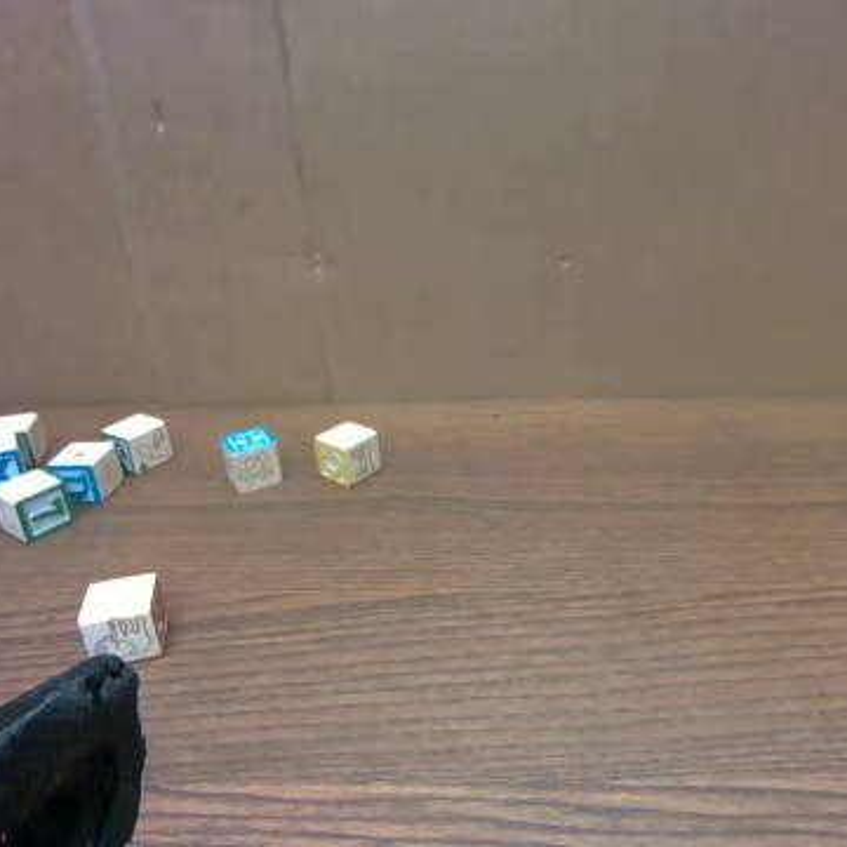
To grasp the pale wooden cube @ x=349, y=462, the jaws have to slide left.
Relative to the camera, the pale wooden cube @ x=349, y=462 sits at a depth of 50.5 centimetres.
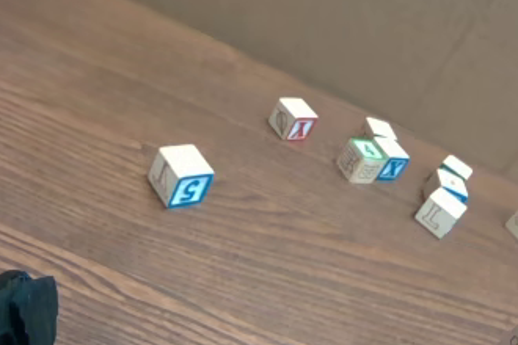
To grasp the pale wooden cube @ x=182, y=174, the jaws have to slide left.
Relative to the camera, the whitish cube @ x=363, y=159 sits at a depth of 46.9 centimetres.
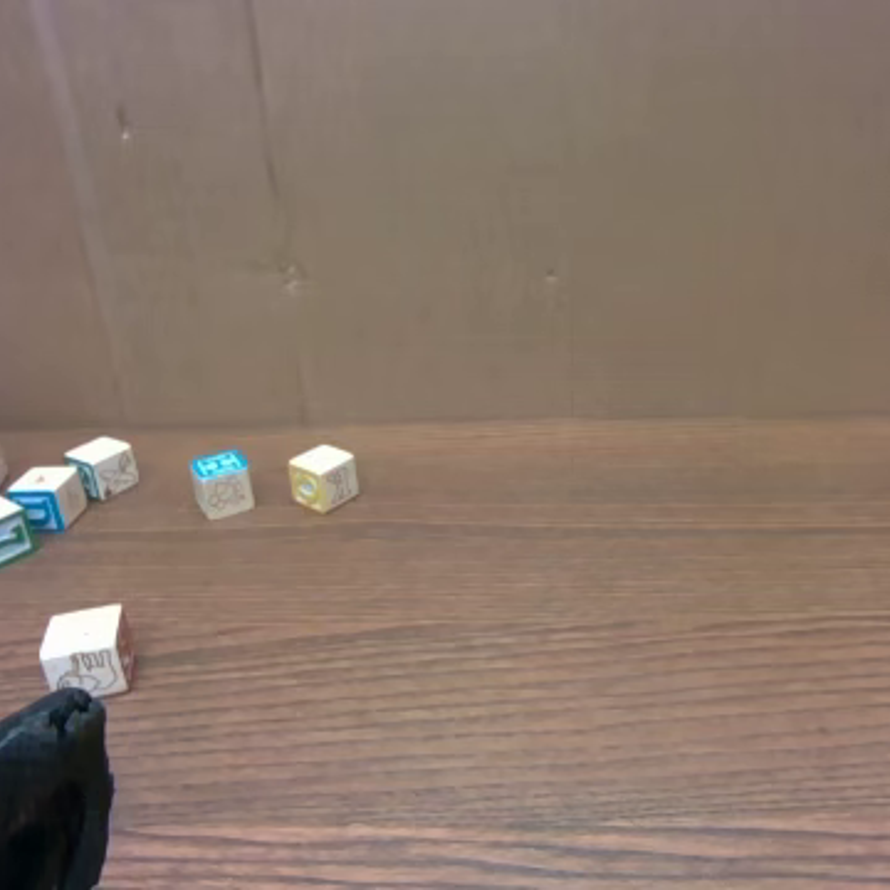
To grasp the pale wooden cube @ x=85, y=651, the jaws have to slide left.
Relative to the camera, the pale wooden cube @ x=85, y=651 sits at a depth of 35.1 centimetres.
